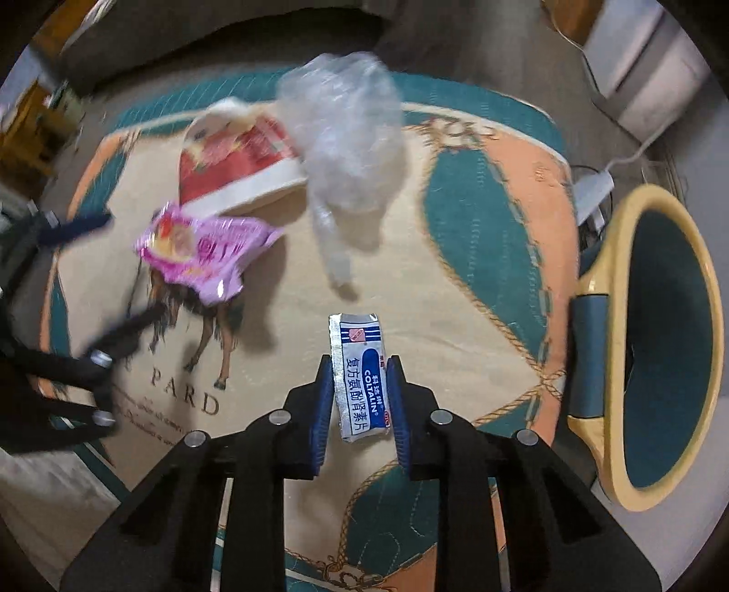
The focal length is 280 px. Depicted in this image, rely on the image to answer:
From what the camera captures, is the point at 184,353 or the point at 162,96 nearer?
the point at 184,353

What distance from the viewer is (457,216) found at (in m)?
0.151

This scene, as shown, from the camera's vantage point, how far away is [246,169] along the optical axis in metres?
0.150

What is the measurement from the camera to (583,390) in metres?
0.117

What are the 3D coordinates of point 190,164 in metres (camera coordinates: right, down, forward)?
(-0.118, -0.093, 0.152)

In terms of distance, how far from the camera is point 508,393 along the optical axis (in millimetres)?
127

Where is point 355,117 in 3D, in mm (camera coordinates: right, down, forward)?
(-3, -99, 131)

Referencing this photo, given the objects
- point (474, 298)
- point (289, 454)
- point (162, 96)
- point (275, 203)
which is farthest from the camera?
point (162, 96)

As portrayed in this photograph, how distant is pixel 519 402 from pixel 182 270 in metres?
0.199

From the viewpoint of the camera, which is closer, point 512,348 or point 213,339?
point 512,348

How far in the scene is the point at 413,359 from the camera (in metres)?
0.140

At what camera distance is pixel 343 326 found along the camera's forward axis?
121mm

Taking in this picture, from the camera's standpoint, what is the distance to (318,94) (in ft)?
0.441

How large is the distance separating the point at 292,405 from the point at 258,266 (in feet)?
0.326

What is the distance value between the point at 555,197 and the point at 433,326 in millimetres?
126

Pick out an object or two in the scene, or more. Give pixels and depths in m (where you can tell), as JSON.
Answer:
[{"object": "small blue-and-white foil sachet", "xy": [360, 376], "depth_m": 0.118}, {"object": "yellow-rimmed teal waste basket", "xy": [615, 346]}, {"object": "red-and-white paper carton", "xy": [237, 160], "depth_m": 0.150}, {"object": "patterned rug", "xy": [483, 219], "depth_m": 0.149}, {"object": "clear crumpled plastic bag", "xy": [346, 137]}]

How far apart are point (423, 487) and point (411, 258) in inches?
4.96

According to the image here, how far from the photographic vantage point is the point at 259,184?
0.488ft
